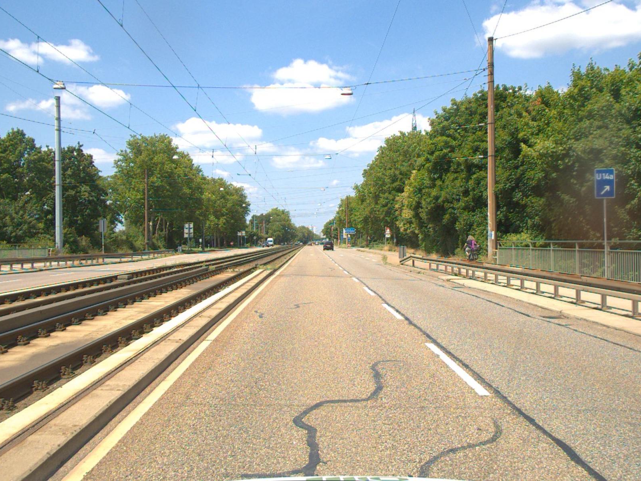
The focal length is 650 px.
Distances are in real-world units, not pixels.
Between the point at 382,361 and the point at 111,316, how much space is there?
670 cm

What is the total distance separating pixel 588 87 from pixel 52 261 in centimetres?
3248

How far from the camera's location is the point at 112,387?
6.04 m

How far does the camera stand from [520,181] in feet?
113

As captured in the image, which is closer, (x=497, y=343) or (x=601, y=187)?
(x=497, y=343)

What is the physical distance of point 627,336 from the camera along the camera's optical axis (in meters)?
10.1

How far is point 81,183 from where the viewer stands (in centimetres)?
6306

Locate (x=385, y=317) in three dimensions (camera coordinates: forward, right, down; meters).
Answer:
(12.47, 1.25, 1.42)

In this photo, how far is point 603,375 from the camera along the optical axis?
7.40 m

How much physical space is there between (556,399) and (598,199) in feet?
70.3

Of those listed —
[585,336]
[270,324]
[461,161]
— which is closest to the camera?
[585,336]

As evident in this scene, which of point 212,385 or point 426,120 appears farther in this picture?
point 426,120

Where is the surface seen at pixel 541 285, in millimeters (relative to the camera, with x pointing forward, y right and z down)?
(17834, 6084, 1195)

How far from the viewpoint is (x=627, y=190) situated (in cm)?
2232

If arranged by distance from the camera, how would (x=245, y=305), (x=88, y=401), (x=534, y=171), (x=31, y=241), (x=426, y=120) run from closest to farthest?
(x=88, y=401), (x=245, y=305), (x=534, y=171), (x=31, y=241), (x=426, y=120)

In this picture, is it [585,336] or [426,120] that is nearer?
[585,336]

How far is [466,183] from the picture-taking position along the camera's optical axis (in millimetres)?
42542

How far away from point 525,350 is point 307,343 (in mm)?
3039

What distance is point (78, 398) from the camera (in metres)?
5.69

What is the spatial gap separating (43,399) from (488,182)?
3247cm

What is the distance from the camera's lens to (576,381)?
705 cm

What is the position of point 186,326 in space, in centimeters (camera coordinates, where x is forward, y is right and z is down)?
(1000, -208, 127)

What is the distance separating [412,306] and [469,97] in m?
43.3
